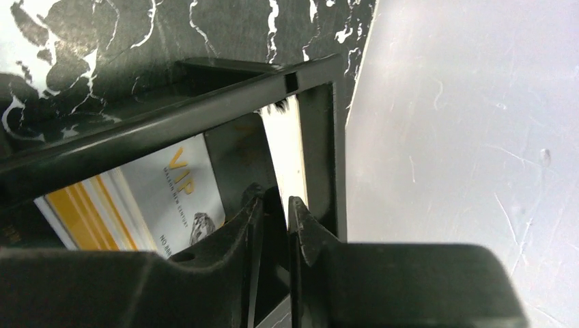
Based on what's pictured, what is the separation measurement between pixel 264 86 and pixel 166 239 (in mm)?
111

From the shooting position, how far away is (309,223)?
0.340 feet

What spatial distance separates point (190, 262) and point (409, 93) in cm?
27.6

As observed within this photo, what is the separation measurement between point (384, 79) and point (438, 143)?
0.09 meters

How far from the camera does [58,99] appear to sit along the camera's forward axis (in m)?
0.12

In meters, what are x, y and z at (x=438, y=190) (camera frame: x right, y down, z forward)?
(0.136, 0.021, 0.270)

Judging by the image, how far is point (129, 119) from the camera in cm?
8.4

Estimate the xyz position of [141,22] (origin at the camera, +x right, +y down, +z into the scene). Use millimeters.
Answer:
(-70, -68, 138)

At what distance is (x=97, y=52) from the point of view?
0.425 feet

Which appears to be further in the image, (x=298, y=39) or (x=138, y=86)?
(x=298, y=39)

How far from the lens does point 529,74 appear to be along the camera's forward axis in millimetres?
226

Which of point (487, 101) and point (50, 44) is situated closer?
point (50, 44)

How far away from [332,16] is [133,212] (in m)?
0.20

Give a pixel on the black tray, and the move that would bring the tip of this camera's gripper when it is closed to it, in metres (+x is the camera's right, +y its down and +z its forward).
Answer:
(205,102), offset (-0.019, -0.038, -0.055)

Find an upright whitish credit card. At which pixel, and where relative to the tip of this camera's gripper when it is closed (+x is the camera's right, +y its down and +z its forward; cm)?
[283,146], offset (0.5, -2.7, -1.3)

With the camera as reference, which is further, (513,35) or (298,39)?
(513,35)

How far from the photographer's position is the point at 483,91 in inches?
9.68

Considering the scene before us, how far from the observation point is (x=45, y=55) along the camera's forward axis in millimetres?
118

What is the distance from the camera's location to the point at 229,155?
16.0cm
